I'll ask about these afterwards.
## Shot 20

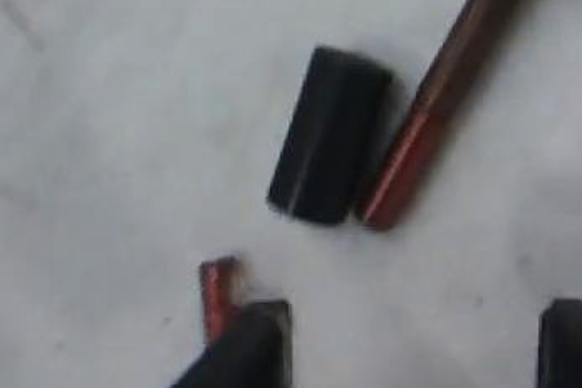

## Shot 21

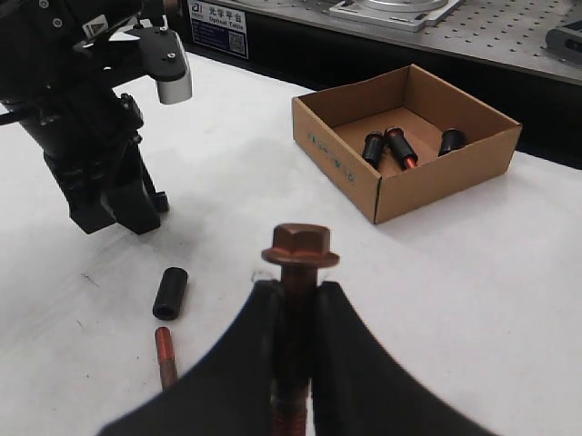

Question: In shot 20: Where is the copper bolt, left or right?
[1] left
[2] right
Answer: 2

